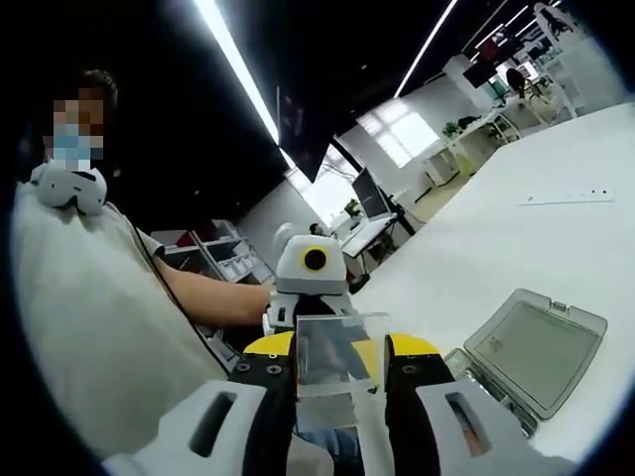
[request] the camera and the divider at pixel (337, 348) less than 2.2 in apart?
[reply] nope
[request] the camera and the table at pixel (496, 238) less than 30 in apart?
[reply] yep
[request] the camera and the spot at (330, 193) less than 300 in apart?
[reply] yep
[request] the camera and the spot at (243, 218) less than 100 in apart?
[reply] nope
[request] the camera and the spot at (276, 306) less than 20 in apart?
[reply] yep
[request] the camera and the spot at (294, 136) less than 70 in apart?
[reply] yep
